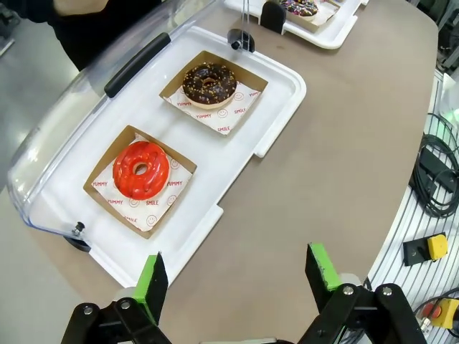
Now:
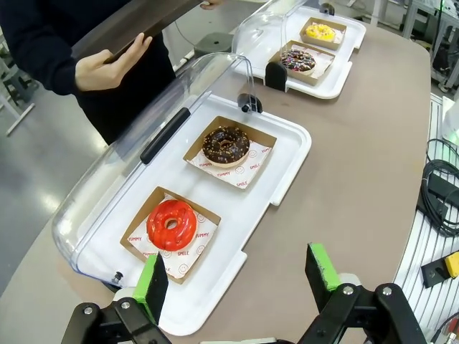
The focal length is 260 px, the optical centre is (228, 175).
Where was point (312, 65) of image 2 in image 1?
[314, 12]
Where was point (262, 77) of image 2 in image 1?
[258, 16]
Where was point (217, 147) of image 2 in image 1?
[199, 85]
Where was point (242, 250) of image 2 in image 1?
[218, 204]
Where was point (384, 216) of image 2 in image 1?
[376, 184]
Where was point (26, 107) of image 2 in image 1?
[6, 43]
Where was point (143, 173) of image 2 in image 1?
[114, 110]
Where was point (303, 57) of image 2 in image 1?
[304, 2]
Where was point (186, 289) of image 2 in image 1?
[153, 244]
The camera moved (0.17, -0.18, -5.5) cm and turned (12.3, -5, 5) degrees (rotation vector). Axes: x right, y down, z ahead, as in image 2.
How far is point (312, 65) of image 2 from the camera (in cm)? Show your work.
In image 1: (314, 12)
Lens distortion: too large to triangulate
Estimated depth ≈ 60.0 cm
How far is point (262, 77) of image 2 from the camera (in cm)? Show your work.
In image 1: (258, 16)
Lens distortion: too large to triangulate
Estimated depth ≈ 60.5 cm
